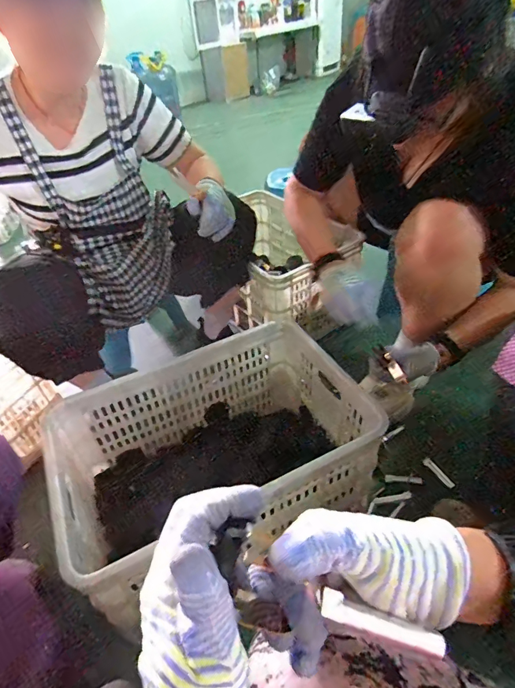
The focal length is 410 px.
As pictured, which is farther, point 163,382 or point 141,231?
point 141,231

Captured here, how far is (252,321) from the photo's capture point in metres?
1.252

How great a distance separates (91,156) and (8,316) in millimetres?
392

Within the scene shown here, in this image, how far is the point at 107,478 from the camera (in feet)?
2.903

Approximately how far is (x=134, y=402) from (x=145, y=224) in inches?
18.40

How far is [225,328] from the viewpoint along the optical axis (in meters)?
1.229

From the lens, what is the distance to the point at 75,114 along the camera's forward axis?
864mm

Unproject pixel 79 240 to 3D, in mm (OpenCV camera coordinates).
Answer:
(-421, -243, 965)

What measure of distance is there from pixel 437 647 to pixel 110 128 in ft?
3.388

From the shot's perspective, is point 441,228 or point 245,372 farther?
point 245,372

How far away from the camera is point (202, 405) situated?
3.041 feet

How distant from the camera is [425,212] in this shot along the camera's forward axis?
31.75 inches

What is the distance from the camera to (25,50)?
0.779m

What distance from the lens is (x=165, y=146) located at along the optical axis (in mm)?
1039

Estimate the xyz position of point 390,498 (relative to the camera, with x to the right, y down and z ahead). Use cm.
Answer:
(28.4, 32.8, 87.2)

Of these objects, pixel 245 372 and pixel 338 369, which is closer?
pixel 338 369

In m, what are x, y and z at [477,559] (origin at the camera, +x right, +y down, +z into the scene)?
(0.143, 0.141, 0.267)

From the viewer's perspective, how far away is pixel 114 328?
1.077 m

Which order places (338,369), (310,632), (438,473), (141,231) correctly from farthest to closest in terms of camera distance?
(141,231) → (438,473) → (338,369) → (310,632)

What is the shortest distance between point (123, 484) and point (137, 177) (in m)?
0.706

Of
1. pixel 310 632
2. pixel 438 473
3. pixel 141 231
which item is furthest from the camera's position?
pixel 141 231

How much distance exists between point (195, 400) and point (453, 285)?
2.051 ft

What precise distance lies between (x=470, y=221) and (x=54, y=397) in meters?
1.023
